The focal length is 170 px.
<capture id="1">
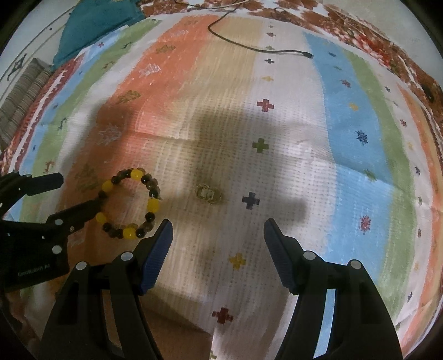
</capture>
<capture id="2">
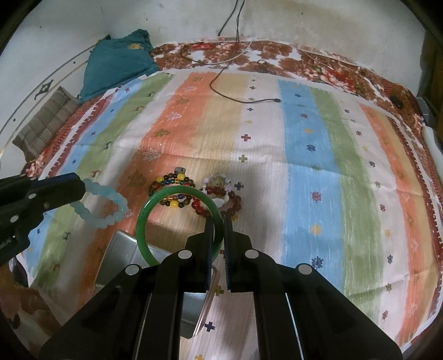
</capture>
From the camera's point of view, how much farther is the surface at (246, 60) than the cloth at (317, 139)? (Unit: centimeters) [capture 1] 5.0
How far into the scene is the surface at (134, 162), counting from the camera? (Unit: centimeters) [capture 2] 32.7
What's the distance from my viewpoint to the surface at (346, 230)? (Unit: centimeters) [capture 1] 13.7
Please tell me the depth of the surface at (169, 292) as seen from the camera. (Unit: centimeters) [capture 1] 13.0
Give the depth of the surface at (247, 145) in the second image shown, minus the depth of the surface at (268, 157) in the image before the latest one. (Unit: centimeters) 17.1
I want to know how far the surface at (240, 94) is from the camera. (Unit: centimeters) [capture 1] 19.1
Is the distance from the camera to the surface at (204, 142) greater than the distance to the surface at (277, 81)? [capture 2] No
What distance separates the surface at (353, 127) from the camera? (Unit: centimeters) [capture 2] 37.1
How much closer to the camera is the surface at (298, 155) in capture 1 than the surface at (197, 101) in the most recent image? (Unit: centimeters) 27.3
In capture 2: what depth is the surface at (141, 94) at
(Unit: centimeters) 49.3
